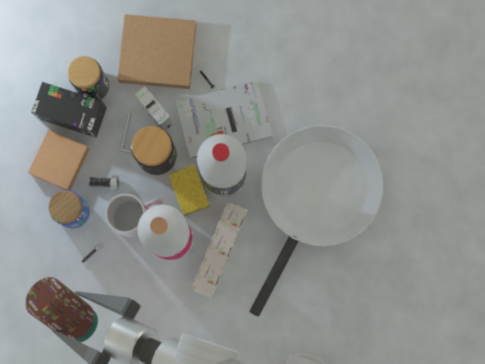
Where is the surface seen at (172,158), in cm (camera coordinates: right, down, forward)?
(-13.6, -4.5, 202.2)

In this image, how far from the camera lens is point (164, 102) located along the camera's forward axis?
83.13 inches

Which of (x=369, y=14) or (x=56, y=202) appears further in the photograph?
(x=369, y=14)

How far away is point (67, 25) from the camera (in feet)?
7.00

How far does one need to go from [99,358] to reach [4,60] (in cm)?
73.6

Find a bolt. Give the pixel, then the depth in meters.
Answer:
(105,182), 2.066 meters

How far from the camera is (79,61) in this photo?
1989 millimetres

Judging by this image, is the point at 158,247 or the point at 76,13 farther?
the point at 76,13

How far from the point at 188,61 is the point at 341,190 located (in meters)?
0.40

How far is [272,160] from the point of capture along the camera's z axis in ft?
6.77

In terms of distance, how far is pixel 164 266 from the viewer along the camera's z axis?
81.45 inches

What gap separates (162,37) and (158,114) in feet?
0.58

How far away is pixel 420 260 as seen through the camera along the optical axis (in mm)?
2069

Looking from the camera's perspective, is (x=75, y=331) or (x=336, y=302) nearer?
(x=75, y=331)

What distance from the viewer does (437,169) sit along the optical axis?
2.09 meters

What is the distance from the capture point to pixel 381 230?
2.08 m

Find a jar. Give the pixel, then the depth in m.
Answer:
(61, 309), 1.725 m

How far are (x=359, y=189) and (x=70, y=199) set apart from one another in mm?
571

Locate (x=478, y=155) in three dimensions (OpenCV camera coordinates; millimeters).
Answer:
(476, -53, 2096)
